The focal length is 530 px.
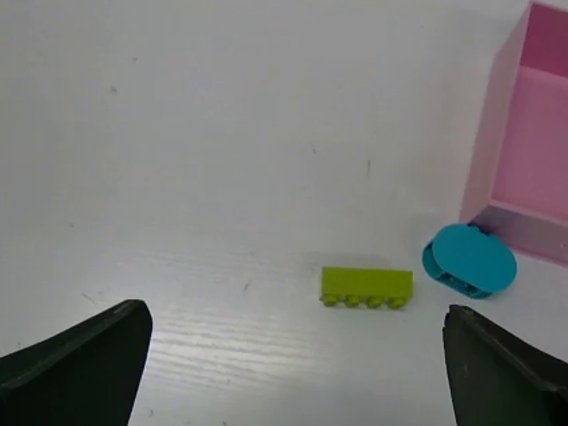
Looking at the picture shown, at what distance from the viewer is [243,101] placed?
0.442 metres

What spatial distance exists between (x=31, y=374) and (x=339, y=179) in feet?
1.130

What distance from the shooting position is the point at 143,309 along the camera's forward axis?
145 mm

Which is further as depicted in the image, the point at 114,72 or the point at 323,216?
the point at 114,72

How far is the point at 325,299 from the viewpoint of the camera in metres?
0.369

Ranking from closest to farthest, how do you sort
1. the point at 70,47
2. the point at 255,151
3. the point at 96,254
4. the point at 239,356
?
the point at 239,356, the point at 96,254, the point at 255,151, the point at 70,47

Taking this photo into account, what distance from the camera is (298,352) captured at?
0.377 meters

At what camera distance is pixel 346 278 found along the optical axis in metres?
0.363

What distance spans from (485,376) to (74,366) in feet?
0.274

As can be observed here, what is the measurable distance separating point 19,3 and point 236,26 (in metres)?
0.185

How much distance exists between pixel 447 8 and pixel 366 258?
0.239 m

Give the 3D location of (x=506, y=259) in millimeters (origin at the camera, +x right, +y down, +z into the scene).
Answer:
(158, 33, 367)

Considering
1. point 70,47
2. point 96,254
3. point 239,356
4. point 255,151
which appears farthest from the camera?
point 70,47

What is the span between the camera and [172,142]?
431 mm

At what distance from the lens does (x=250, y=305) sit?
1.275 ft

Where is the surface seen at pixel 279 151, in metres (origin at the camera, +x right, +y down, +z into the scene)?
(-0.003, -0.048, 0.428)

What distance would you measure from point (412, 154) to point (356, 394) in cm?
19.3

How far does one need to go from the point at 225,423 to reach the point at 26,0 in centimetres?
38.8

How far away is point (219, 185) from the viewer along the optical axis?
41.9 cm

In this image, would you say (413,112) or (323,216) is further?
(413,112)

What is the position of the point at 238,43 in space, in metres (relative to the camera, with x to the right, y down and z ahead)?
(-0.038, -0.141, 0.459)

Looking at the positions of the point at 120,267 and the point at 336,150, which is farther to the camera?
the point at 336,150

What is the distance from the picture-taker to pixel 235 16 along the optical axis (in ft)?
1.536
